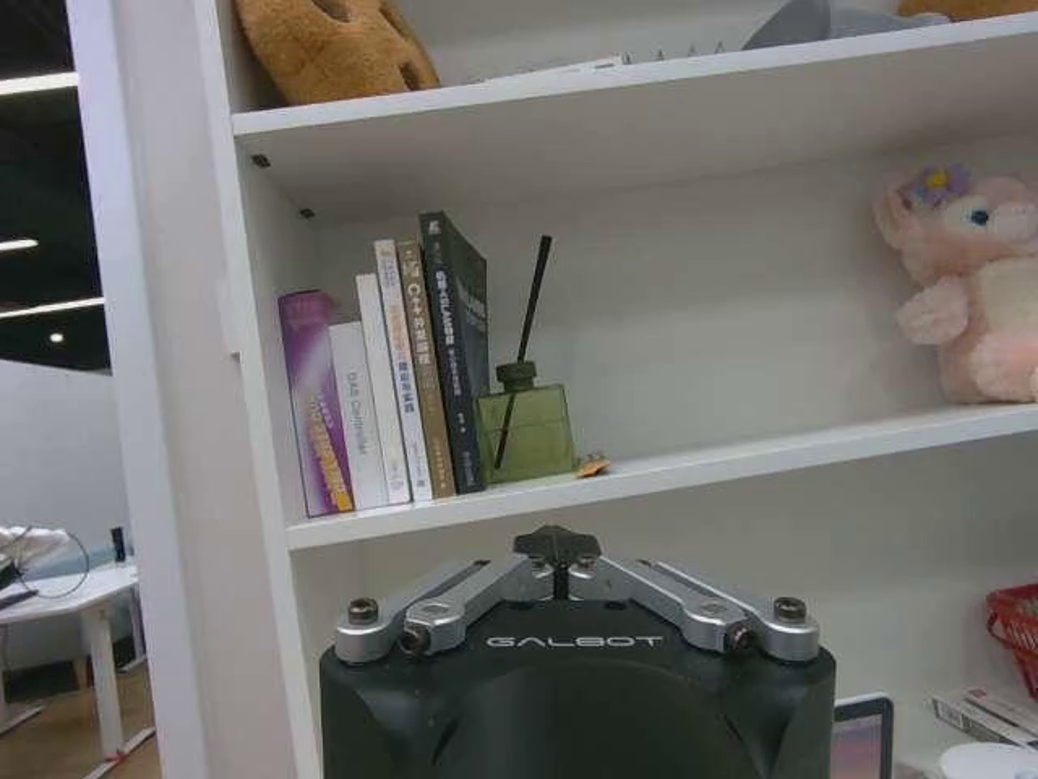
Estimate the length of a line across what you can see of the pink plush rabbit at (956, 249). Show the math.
Actual size: about 26.1 cm
Opposite edges: (956, 166), (956, 400)
Size in pixels = 400 - 166 = 234 px
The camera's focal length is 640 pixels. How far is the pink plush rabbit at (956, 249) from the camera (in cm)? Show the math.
Distance from the camera = focal length * actual size / size in pixels = 640 * 26.1 / 234 = 71.4 cm
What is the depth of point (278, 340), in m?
0.565
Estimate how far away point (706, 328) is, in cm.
77.7
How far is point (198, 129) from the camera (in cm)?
77.5
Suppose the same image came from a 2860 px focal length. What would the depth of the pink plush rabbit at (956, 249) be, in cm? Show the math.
Distance from the camera = focal length * actual size / size in pixels = 2860 * 26.1 / 234 = 319.0 cm
